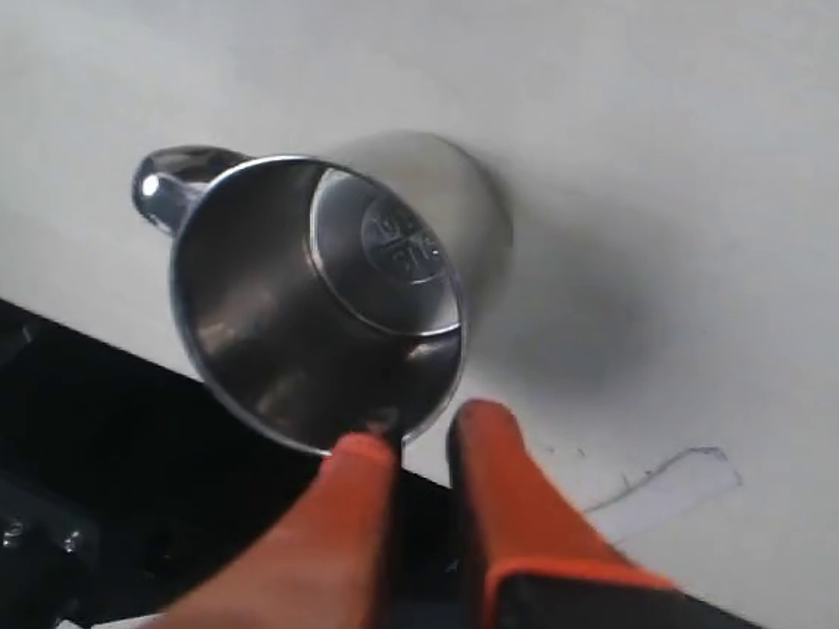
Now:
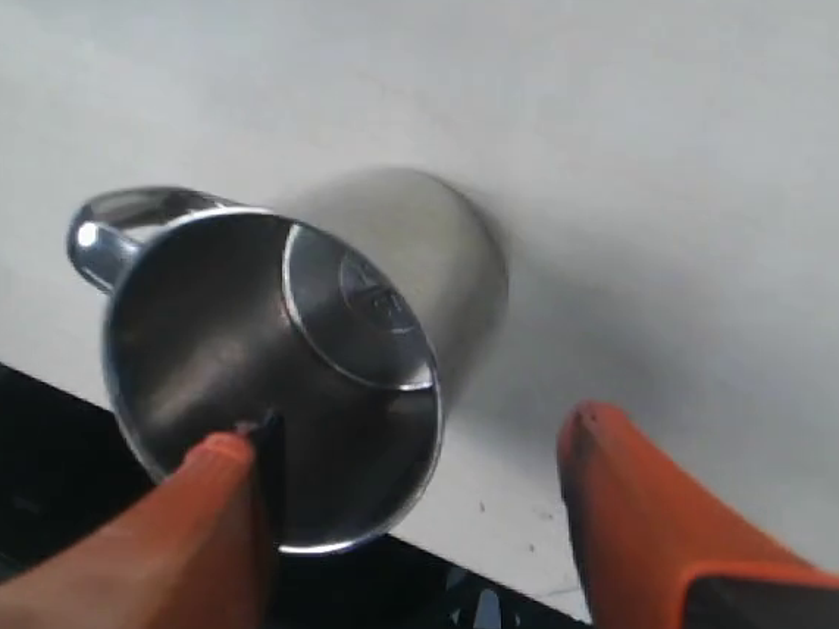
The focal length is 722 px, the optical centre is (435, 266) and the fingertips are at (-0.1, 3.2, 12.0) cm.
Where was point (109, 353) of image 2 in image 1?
[173, 289]
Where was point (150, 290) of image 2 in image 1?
[207, 231]
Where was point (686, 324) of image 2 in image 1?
[671, 273]
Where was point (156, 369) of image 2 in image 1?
[210, 305]
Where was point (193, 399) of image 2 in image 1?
[239, 333]
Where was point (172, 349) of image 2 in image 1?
[223, 288]
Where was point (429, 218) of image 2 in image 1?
[446, 175]
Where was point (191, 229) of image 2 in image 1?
[243, 175]
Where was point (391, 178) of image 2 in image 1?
[408, 138]
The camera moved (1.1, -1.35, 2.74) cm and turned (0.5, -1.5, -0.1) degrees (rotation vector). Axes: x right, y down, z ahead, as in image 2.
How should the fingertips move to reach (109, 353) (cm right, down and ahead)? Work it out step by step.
Match in image 1: (173, 289)
Lens distortion: small
Without the rotation = (173, 289) rotated by (-0.5, 1.5, 0.1) degrees = (194, 295)
Shift in x = 194 - 109 = 85 px
Pixels from centre = 194 - 435 = -241 px
Depth = (focal length * move right - pixels from centre * move ahead) / shift = (722 * 1.1 - (-241) * 2.74) / 85 = (794.2 - (-660.34)) / 85 = 1454.54 / 85 = 17.1 cm
Right of the camera = (x - centre x) * depth / focal length = (109 - 435) * 17.1 / 722 = -7.7 cm
Down from the camera = (y - centre y) * depth / focal length = (353 - 266) * 17.1 / 722 = 2.1 cm
From the fingertips = (right, down, depth) - fingertips = (-7.7, 2.1, 17.1) - (-0.1, 3.2, 12.0) = (-7.6, -1.1, 5.1) cm
Would closing now pinch that exact spot? no
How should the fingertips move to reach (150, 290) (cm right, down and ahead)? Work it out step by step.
Match in image 1: (207, 231)
Lens distortion: small
Without the rotation = (207, 231) rotated by (-0.5, 1.5, 0.1) degrees = (228, 237)
Shift in x = 228 - 150 = 78 px
Pixels from centre = 228 - 435 = -207 px
Depth = (focal length * move right - pixels from centre * move ahead) / shift = (722 * 1.1 - (-207) * 2.74) / 78 = (794.2 - (-567.18)) / 78 = 1361.38 / 78 = 17.5 cm
Right of the camera = (x - centre x) * depth / focal length = (150 - 435) * 17.5 / 722 = -6.9 cm
Down from the camera = (y - centre y) * depth / focal length = (290 - 266) * 17.5 / 722 = 0.6 cm
From the fingertips = (right, down, depth) - fingertips = (-6.9, 0.6, 17.5) - (-0.1, 3.2, 12.0) = (-6.8, -2.6, 5.5) cm
Would closing now pinch that exact spot? no
